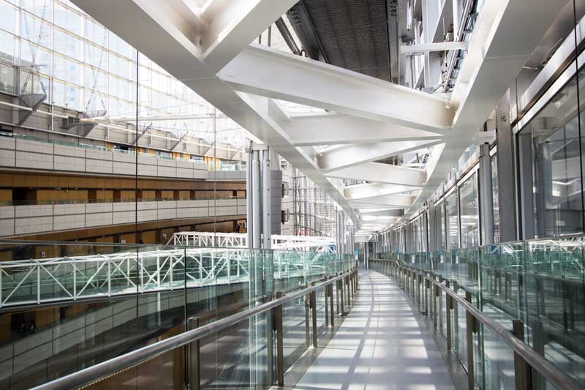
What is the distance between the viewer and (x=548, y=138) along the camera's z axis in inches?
282

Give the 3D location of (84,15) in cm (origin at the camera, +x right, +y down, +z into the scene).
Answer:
(-151, -131, 436)

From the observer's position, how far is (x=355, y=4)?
21.3 ft

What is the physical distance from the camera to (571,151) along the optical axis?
6.38 m

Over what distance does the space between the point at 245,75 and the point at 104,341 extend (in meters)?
4.14

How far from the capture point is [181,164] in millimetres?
6664

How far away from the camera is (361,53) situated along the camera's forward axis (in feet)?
27.3

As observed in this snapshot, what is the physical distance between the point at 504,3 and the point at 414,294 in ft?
37.6

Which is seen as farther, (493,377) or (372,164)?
(372,164)

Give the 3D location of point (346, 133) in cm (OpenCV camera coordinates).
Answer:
(84, -96, 939)

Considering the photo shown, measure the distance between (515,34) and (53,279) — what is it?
12.5 feet

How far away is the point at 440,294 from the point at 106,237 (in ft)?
16.2

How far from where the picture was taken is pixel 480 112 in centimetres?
729

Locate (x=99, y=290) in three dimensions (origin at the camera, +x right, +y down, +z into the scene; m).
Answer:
(-0.77, 0.38, 2.38)

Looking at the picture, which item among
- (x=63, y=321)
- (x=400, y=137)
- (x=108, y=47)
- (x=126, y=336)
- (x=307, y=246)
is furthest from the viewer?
(x=307, y=246)

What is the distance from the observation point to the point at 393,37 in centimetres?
780

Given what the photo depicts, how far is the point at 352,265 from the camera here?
1917 cm

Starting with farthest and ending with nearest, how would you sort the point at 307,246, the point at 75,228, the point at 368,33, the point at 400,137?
the point at 307,246 > the point at 400,137 > the point at 368,33 > the point at 75,228

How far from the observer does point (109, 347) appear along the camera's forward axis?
236 centimetres

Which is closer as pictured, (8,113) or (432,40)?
(8,113)

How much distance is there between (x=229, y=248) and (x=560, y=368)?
8.53 feet

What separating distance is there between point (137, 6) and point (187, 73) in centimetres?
160

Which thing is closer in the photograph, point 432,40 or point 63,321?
point 63,321
